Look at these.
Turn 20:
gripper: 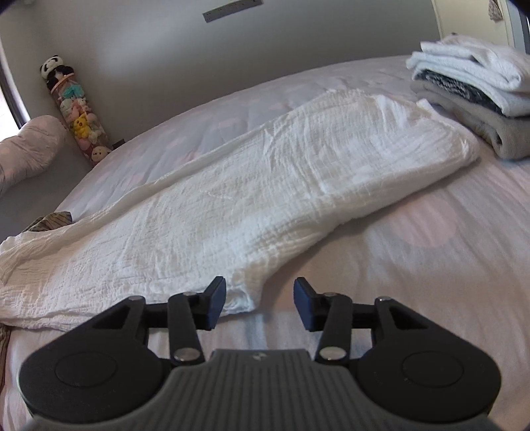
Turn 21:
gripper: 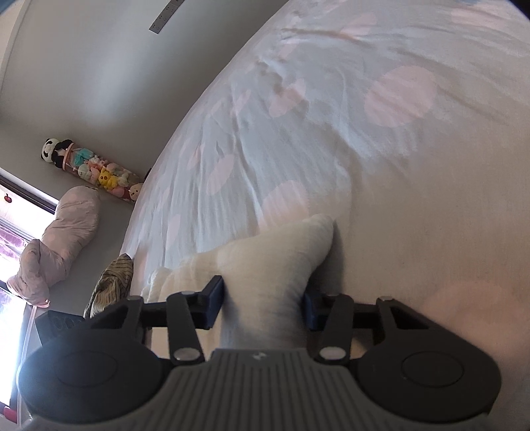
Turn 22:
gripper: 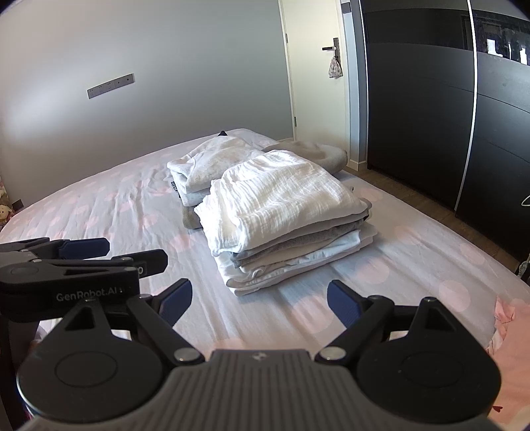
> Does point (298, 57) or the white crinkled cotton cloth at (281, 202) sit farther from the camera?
Point (298, 57)
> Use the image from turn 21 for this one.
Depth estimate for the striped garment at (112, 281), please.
Approximately 53 cm
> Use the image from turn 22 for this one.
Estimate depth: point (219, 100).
Approximately 207 cm
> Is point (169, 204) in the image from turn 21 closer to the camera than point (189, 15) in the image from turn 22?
Yes
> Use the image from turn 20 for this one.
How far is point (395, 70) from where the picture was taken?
Approximately 69 cm
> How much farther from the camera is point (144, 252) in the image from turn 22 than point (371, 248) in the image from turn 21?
3 cm
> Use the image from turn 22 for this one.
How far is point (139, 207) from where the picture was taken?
Approximately 77 cm
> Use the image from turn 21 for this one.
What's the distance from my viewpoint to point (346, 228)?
Approximately 16 cm
